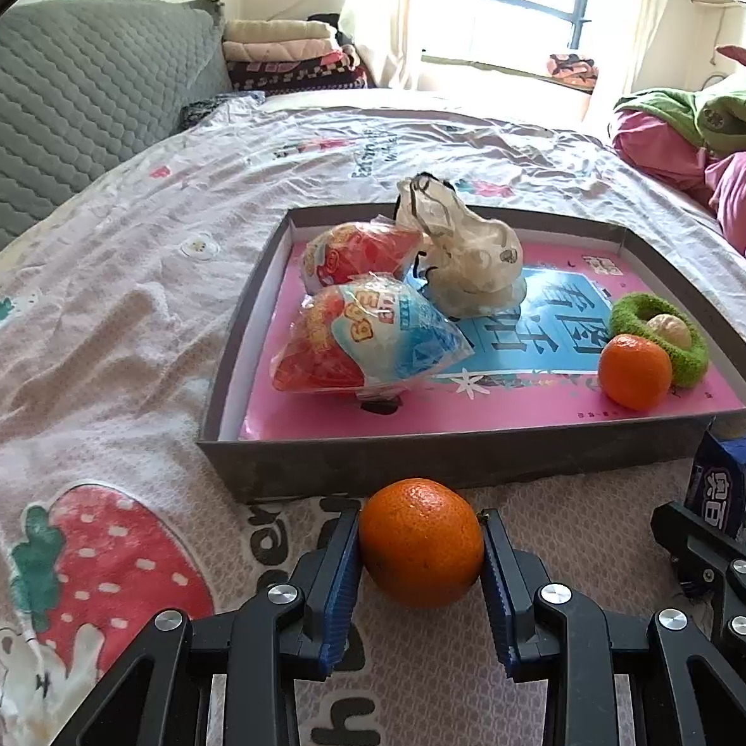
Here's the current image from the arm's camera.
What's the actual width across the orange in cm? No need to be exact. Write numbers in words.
Three centimetres
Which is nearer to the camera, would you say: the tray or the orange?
The orange
